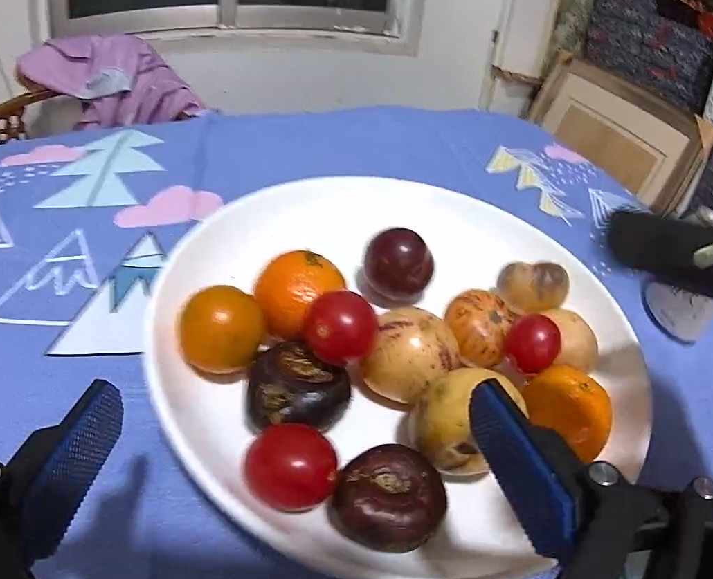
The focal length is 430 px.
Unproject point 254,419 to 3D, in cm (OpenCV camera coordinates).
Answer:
(-3.7, 5.0, 15.3)

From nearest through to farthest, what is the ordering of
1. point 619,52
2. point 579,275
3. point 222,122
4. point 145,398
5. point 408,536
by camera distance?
point 408,536, point 145,398, point 579,275, point 222,122, point 619,52

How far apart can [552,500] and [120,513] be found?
0.494 ft

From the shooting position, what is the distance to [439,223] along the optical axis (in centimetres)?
28.9

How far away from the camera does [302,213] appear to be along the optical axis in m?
0.266

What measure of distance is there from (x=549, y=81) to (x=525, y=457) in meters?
1.543

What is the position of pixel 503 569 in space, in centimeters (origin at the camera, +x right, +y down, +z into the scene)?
(5.2, 9.2, 11.3)

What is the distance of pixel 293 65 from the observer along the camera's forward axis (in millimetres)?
1121

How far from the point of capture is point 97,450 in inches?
3.43

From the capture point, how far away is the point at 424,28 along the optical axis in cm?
115.1

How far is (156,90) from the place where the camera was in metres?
0.735

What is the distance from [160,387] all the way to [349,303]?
7.8cm

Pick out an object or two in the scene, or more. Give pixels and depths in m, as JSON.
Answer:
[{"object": "dark purple round fruit", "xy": [389, 497], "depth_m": 0.132}, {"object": "orange mandarin", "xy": [570, 411], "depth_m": 0.151}, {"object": "round white plate", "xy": [226, 420], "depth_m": 0.162}, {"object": "red tomato", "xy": [291, 467], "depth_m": 0.126}]

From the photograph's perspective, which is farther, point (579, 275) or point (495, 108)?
point (495, 108)

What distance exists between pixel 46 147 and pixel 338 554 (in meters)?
0.439

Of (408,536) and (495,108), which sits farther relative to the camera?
(495,108)

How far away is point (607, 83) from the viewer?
1.067 m

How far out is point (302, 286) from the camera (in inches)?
7.26
